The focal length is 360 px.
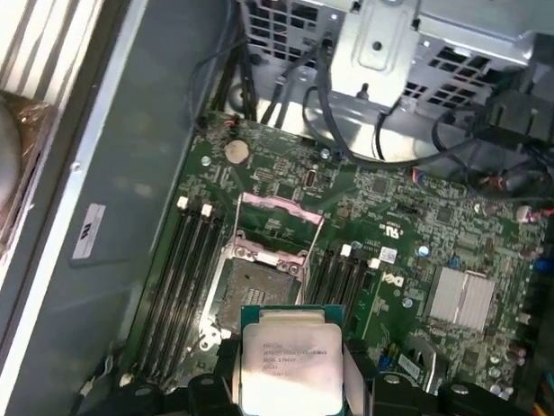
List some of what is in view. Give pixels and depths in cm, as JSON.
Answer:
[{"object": "cover plate", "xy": [282, 207], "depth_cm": 29.8}, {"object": "green circuit board", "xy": [382, 228], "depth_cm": 29.7}, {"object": "socket", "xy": [257, 284], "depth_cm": 29.0}]

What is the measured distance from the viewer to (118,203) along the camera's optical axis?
0.211 m

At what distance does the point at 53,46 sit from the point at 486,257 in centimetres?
43.3

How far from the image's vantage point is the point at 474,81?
26.1cm

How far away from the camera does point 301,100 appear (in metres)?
0.322

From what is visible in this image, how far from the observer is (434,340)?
28.9 cm

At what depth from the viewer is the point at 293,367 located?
150mm

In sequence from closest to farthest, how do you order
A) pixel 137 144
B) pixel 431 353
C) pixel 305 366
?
pixel 305 366, pixel 137 144, pixel 431 353

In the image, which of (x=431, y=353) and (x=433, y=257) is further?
(x=433, y=257)

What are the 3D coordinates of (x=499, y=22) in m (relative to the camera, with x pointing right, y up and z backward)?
(0.140, 0.117, -0.226)

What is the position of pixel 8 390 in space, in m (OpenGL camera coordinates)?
(-0.112, -0.076, -0.145)

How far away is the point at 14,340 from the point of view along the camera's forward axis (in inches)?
5.75

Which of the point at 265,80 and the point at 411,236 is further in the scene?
the point at 265,80

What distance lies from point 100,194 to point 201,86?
14.3 cm

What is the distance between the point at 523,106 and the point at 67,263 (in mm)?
284

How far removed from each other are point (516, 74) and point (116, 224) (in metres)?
0.273

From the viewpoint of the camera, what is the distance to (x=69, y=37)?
1.097 ft

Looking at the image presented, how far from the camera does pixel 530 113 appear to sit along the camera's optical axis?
228 millimetres
